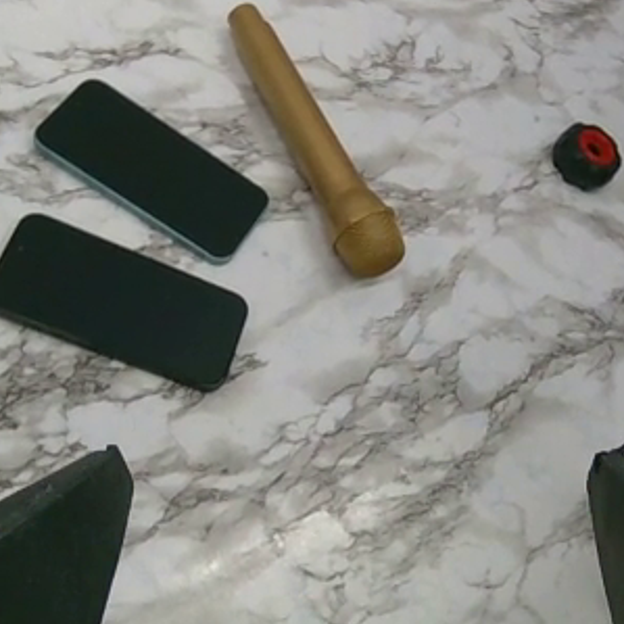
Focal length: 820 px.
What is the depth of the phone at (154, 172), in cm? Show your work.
Real size ≈ 14.6 cm
Endpoints: (56, 106), (245, 233)
Size in pixels = sqrt((245 - 56)^2 + (233 - 106)^2) = 228 px
Depth = focal length * real size / size in pixels = 820 * 14.6 / 228 = 52.5 cm
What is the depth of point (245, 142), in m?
0.591
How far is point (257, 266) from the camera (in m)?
0.555
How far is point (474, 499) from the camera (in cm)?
55.2
